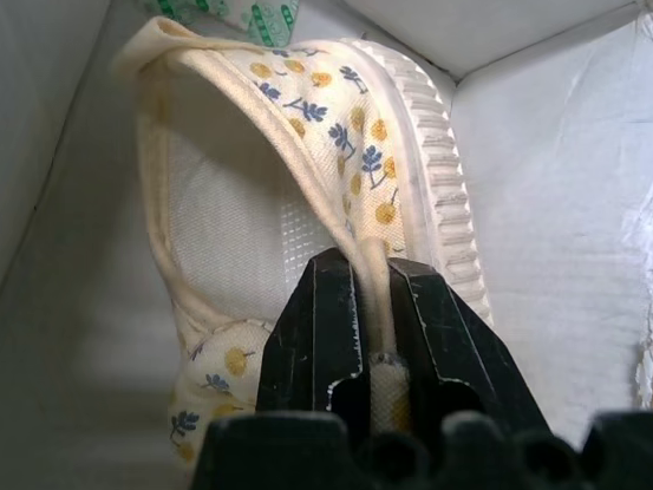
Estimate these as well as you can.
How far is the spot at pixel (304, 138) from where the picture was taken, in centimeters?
10.0
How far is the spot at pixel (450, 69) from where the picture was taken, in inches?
7.4
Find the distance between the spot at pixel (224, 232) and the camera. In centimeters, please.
11.5
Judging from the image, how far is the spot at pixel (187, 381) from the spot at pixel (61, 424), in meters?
0.038
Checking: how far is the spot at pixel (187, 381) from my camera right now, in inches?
4.3
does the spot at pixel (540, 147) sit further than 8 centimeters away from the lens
Yep.
